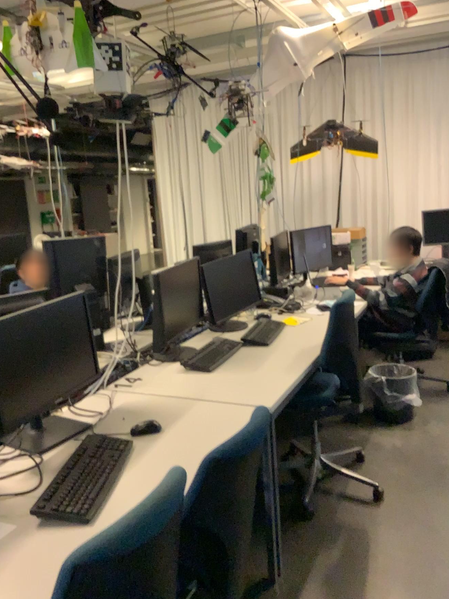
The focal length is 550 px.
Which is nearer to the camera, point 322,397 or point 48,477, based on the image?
point 48,477

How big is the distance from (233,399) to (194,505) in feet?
2.87

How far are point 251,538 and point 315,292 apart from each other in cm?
215

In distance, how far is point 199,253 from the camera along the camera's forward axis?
342cm

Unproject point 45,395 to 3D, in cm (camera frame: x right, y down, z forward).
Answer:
(-64, 34, 196)

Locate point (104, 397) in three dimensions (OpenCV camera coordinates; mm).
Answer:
(-509, 416, 2344)

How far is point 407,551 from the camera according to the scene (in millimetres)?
2373

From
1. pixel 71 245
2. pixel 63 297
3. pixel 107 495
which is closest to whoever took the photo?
pixel 107 495

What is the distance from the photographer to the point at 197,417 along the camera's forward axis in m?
2.09

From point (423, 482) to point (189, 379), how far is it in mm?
1384

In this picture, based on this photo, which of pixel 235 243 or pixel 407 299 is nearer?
pixel 407 299

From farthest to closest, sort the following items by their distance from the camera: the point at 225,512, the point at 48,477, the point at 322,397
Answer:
the point at 322,397 > the point at 48,477 > the point at 225,512

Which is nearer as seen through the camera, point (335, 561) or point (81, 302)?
point (81, 302)

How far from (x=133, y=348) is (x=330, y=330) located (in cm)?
105

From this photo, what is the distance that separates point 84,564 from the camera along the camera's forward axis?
917 mm

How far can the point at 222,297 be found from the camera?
10.8 ft

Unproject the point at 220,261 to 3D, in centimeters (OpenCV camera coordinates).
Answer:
(-2, -23, 331)

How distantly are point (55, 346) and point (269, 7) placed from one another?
2.77 metres

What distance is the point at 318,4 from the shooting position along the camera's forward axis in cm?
378

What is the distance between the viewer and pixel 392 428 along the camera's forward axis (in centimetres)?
353

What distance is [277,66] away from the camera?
13.3ft

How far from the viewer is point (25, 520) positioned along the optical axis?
147 centimetres

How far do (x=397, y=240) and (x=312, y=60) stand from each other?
1.55 m
